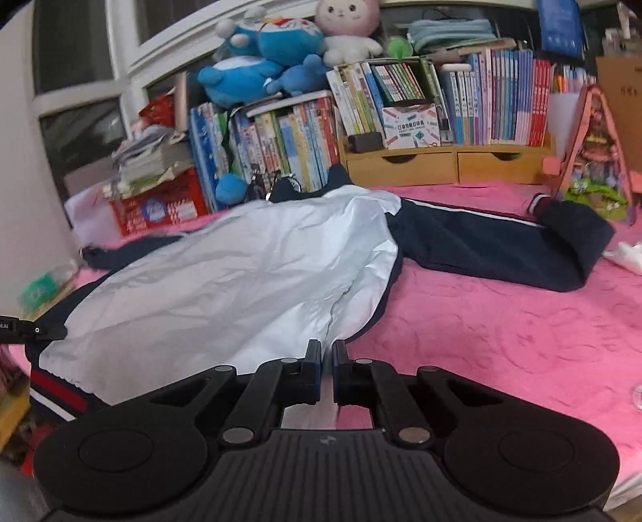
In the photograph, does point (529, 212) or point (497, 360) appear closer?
point (497, 360)

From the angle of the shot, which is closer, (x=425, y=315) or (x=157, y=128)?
(x=425, y=315)

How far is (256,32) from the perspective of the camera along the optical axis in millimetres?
505

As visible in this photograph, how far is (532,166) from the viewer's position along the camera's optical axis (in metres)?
0.502

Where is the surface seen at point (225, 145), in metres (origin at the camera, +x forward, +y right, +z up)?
(0.647, -0.247, 0.318)

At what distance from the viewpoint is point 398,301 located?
0.280 meters

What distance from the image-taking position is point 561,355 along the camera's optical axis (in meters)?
0.175

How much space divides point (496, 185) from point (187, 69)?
0.954m

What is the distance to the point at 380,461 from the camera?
48 millimetres

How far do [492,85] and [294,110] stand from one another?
0.452m

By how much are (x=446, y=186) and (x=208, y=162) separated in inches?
22.01

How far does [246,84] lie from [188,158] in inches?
9.49

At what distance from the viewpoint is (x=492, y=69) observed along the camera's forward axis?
0.456 meters

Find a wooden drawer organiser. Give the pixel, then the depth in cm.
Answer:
(445, 165), 56.3 cm

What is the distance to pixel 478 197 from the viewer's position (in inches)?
19.52

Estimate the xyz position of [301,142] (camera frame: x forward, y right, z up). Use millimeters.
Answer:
(652, -61, 315)

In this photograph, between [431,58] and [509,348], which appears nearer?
[509,348]

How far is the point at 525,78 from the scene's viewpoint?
442 mm
